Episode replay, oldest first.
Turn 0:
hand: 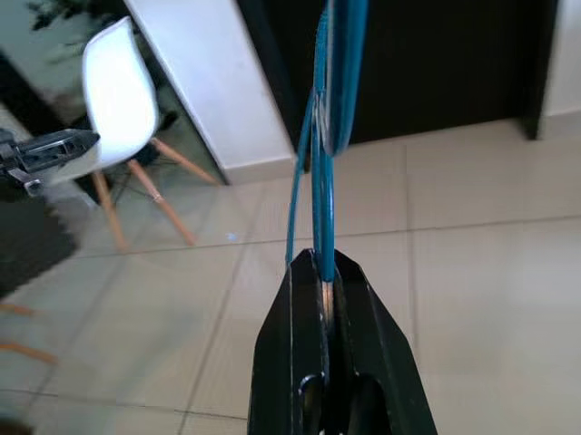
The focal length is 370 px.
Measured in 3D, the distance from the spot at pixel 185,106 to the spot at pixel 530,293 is 47.5in.
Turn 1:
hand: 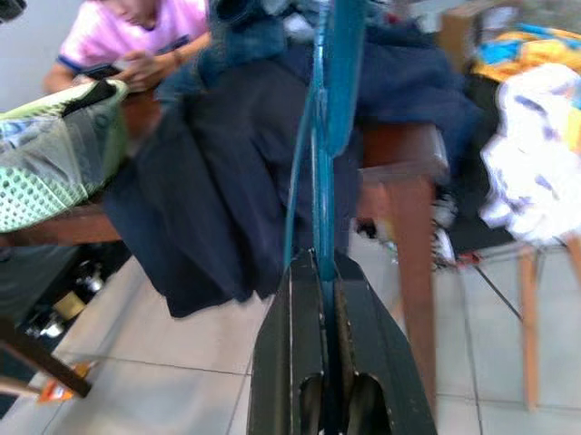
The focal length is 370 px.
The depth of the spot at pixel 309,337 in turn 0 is 2.7in.
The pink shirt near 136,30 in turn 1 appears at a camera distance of 38.8in.
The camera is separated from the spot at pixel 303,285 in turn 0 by 3.1in.
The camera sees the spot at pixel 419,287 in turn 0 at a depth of 37.3in.
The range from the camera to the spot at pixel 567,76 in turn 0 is 40.4in.
